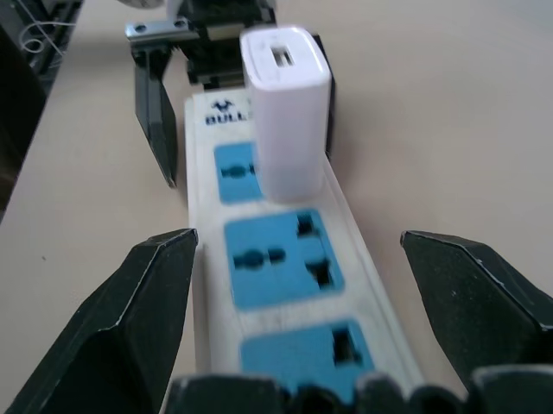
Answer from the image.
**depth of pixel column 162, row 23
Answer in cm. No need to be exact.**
18

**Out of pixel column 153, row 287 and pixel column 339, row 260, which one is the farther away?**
pixel column 339, row 260

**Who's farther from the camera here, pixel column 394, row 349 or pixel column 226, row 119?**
pixel column 226, row 119

